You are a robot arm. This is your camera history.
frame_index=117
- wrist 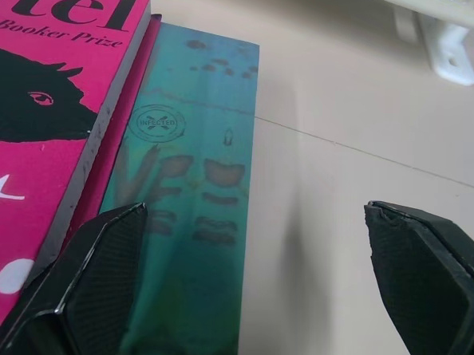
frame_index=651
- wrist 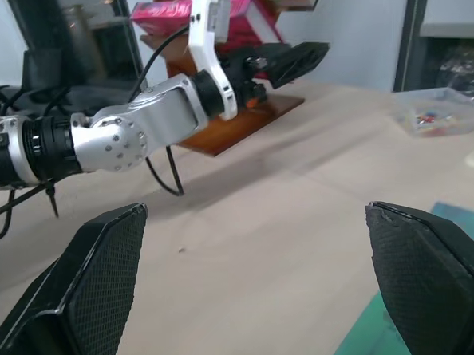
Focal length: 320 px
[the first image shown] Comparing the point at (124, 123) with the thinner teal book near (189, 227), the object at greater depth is the point at (124, 123).
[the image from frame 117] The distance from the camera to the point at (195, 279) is 10.2 cm.
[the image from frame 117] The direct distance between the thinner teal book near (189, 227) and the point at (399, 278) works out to 6.8 cm.
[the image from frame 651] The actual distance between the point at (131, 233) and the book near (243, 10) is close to 37.0 cm.
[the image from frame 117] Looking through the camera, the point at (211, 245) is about 11.0 cm away.
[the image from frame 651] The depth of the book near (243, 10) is 38.1 cm.
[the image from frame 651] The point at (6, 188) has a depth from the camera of 28.9 cm.
